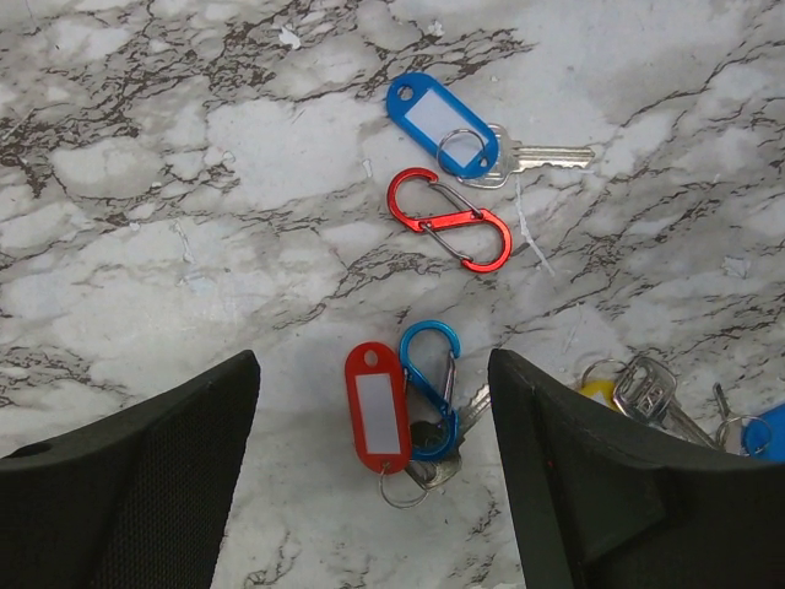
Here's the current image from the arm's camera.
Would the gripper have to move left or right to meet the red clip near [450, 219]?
right
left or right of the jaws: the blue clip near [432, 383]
right
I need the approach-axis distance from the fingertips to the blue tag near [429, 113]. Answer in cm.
8.7 centimetres
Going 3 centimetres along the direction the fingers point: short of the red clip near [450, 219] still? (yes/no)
yes
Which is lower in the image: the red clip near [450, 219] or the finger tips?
the finger tips
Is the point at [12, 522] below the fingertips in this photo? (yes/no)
yes
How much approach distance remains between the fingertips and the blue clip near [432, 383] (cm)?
1.1 centimetres
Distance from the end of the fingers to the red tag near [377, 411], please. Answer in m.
0.037 metres
